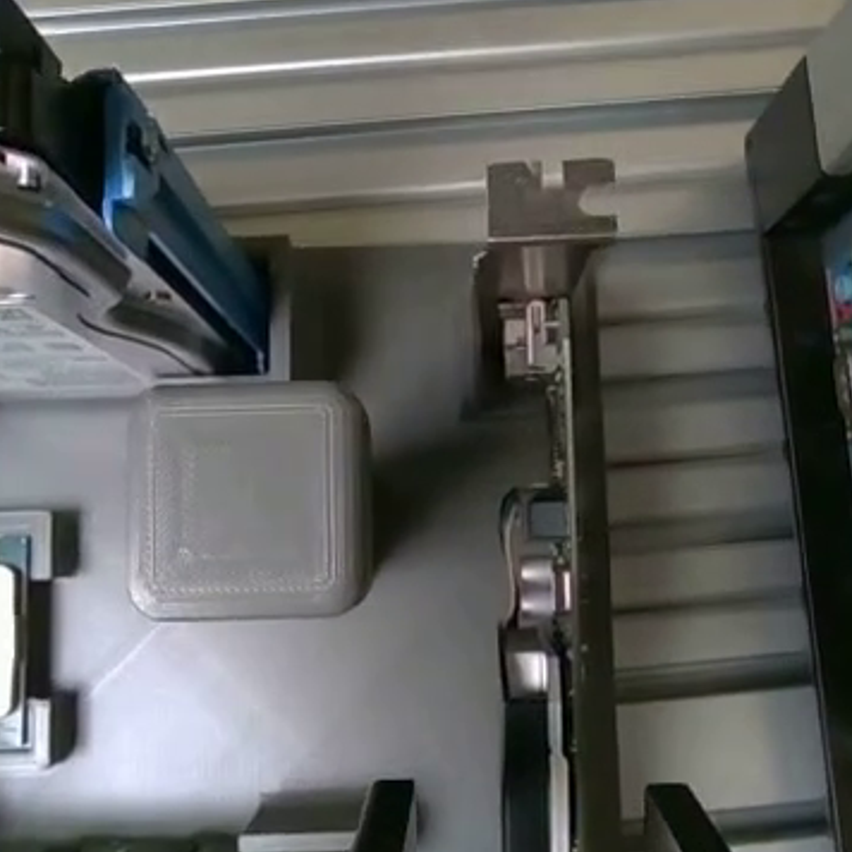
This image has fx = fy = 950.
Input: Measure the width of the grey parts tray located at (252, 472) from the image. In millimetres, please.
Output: 28 millimetres
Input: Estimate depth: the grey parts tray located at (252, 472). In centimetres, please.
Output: 11.2 centimetres
